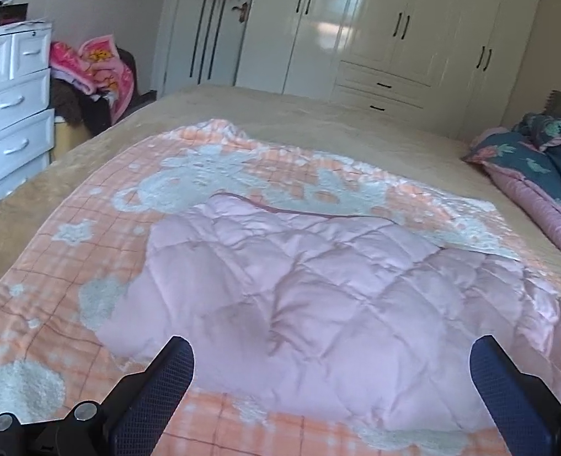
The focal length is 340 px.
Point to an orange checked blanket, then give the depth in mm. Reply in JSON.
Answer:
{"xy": [247, 454], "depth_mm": 242}

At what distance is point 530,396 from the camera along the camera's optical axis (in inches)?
2.37

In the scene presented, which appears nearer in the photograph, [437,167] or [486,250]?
[486,250]

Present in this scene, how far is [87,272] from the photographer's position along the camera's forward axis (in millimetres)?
387

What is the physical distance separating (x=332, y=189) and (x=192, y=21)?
9.937ft

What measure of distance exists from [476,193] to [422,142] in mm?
573

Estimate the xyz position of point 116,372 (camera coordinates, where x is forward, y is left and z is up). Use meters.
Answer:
(0.280, 0.163, -0.134)

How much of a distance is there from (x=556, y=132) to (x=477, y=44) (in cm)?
173.8

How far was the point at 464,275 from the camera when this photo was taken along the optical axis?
0.368 metres

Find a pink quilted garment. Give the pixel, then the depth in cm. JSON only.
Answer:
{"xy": [330, 305], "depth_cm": 27.3}

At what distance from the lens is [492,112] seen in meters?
2.537

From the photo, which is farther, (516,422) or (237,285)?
(237,285)

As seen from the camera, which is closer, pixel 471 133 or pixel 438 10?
pixel 438 10

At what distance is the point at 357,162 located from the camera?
901mm

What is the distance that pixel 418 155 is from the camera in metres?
1.241

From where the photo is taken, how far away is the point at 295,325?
25.7 cm

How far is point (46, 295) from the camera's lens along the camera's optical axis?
334mm

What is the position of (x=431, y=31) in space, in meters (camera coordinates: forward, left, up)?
(2.261, -1.172, 1.655)

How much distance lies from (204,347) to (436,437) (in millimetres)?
248
